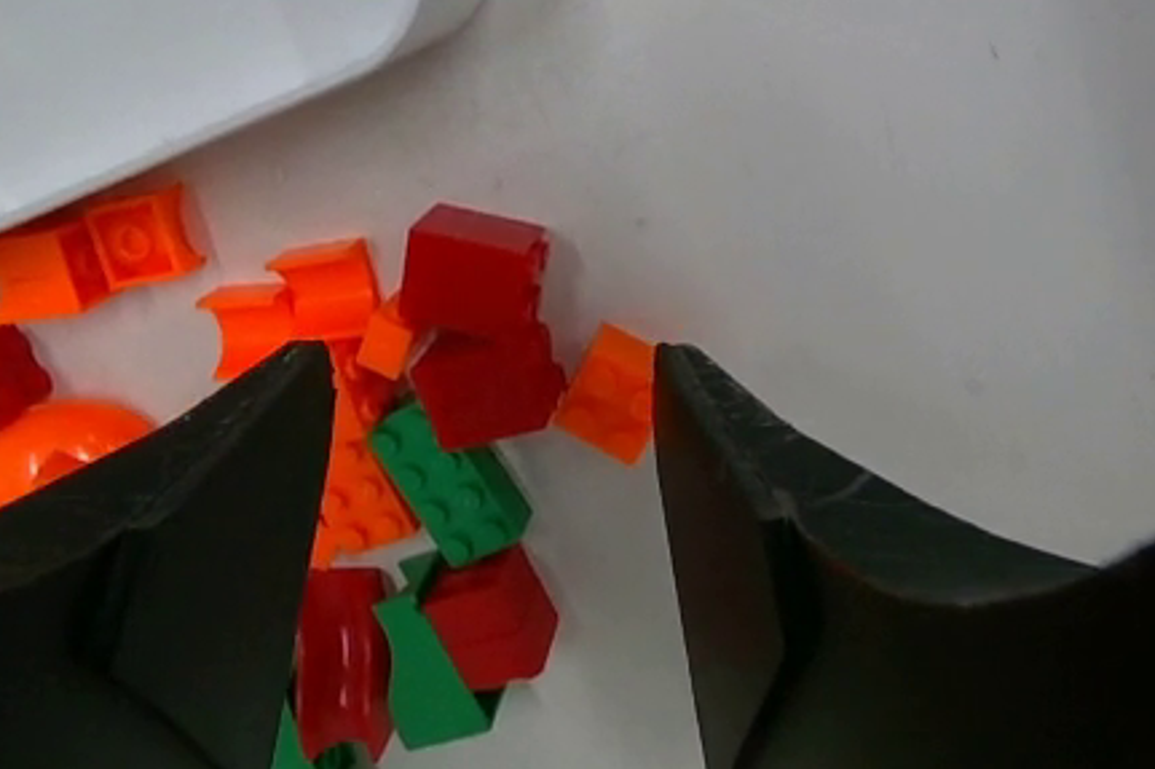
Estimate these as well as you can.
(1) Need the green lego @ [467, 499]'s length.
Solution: 3.1 cm
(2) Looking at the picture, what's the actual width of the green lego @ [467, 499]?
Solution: 1.9 cm
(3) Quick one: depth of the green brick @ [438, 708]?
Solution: 19.6 cm
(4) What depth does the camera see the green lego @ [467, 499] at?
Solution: 18.5 cm
